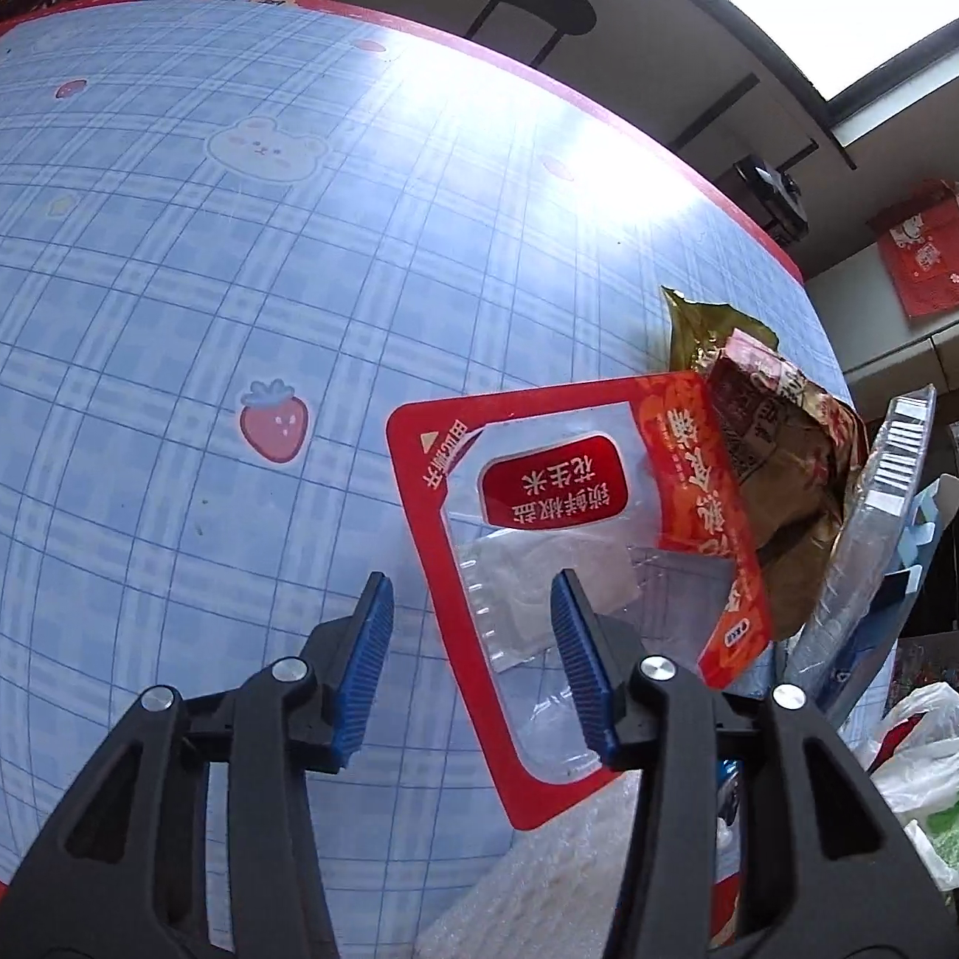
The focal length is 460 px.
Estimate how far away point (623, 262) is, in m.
0.27
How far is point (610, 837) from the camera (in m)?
0.17
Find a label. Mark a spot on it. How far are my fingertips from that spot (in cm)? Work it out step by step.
Where the fingertips would meet: at (472, 592), depth ≈ 13.1 cm
Label: at (569, 484), depth ≈ 15.0 cm
Forward = object depth - fingertip depth = 15.0 - 13.1 = 1.9 cm
Right of the fingertips ≈ 3.2 cm
Down from the fingertips ≈ -3.1 cm
Straight-line distance = √(forward² + right² + down²) = √(1.9² + 3.2² + (-3.1)²) = 4.8 cm
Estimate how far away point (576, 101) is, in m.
0.33
